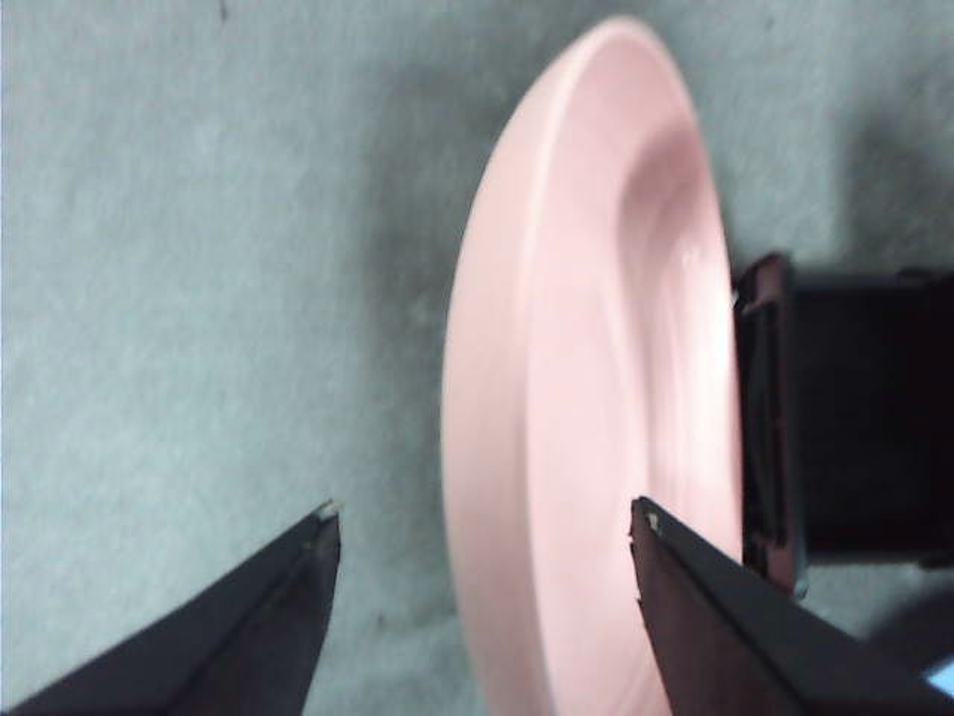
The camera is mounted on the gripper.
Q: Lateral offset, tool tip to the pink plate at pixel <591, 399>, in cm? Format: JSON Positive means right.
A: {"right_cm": 3.4}
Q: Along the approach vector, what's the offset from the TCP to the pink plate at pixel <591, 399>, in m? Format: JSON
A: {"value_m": 0.108}
